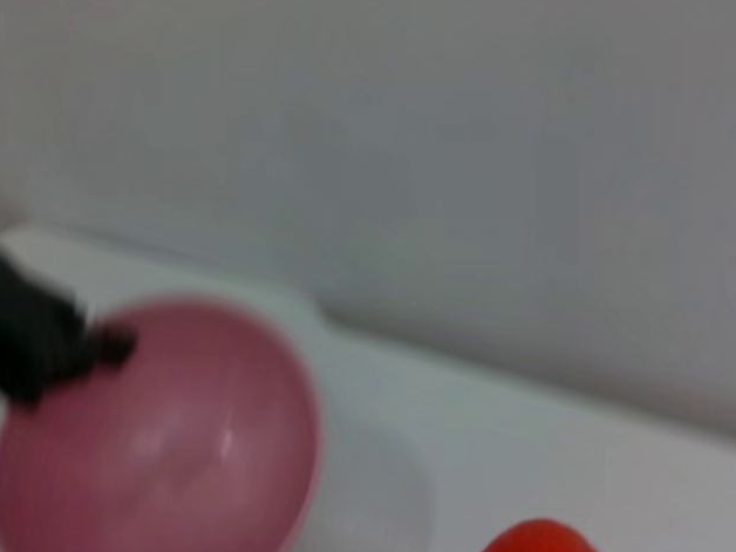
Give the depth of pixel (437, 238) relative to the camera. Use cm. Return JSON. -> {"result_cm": 47.7}
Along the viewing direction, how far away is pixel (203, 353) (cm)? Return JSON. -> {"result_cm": 44.9}
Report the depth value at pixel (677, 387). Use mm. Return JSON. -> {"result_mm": 447}
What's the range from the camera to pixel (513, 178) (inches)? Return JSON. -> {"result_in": 16.4}
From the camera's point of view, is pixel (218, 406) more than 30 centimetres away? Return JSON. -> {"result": true}
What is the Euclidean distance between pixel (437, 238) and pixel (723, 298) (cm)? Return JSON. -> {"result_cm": 17.5}
